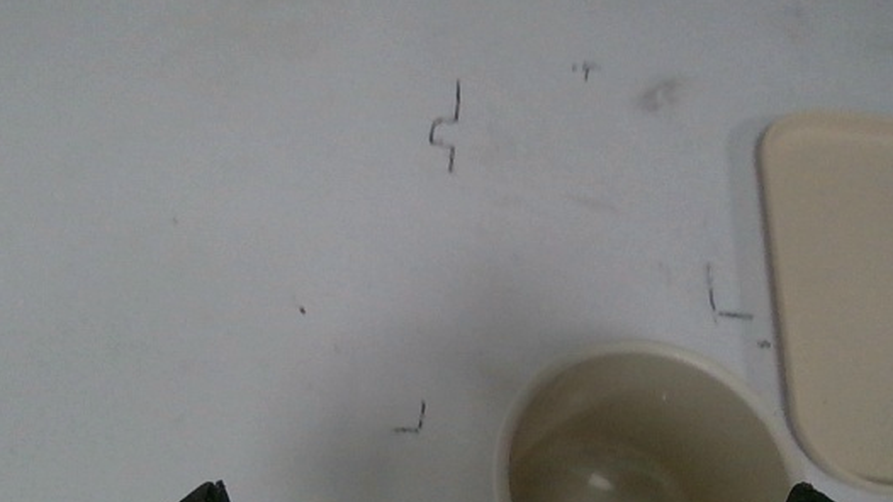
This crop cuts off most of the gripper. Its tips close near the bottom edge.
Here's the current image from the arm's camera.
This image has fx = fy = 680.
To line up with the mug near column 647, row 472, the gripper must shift right.
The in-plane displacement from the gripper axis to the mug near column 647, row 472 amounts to 8.1 centimetres right and 11.6 centimetres down.
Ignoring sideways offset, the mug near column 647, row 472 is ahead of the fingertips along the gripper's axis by 13.9 centimetres.
